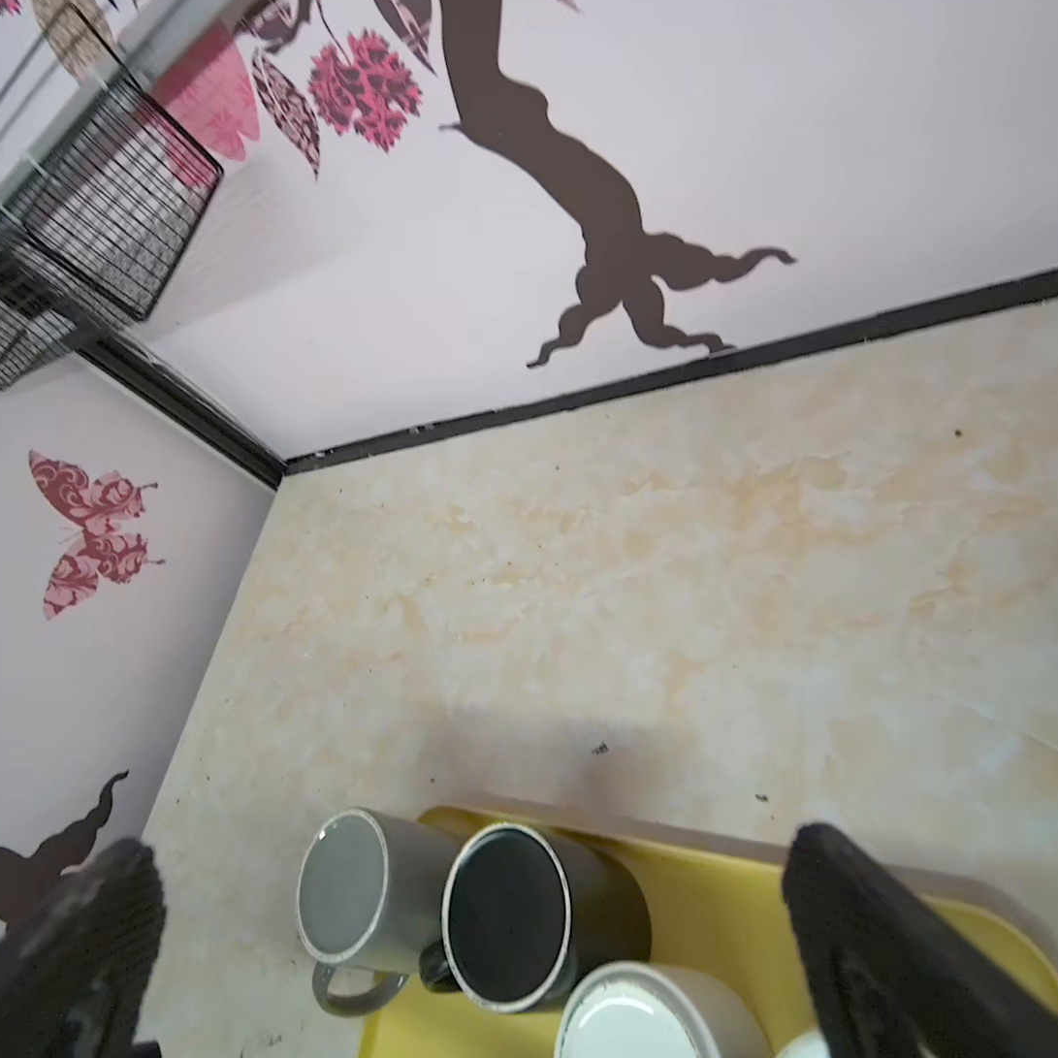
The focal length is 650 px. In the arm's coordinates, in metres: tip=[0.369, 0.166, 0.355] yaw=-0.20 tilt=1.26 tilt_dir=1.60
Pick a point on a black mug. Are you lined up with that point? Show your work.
Black mug: pixel (540, 904)
Spot straight below the gripper: (883, 1028)
Gap right in the picture ≈ -0.124 m
Gap up in the picture ≈ 0.047 m
Picture right, in the arm's axes = (cos(yaw), sin(yaw)) = (cos(-0.20), sin(-0.20)) = (0.980, -0.199)
Picture up, in the arm's axes = (-sin(yaw), cos(yaw)) = (0.199, 0.980)
Move = gap right × picture right + gap up × picture up = -0.124 × (0.980, -0.199) + 0.047 × (0.199, 0.980) = (-0.112, 0.071) m
New position = tip + move = (0.369, 0.166) + (-0.112, 0.071) = (0.257, 0.237) m
Distance to move = √((-0.112)² + 0.071²) = 0.133 m
Lined up (within 0.02 m)? 0.133 ≥ 0.02, so no
